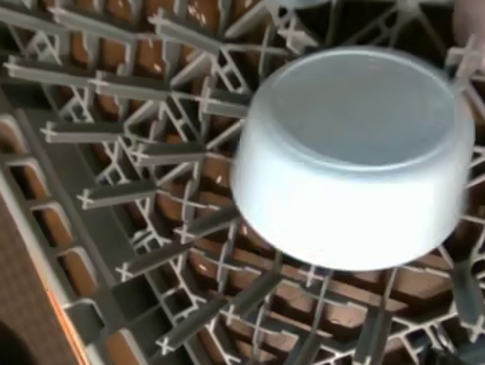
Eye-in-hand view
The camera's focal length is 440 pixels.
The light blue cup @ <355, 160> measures 0.102 m across.
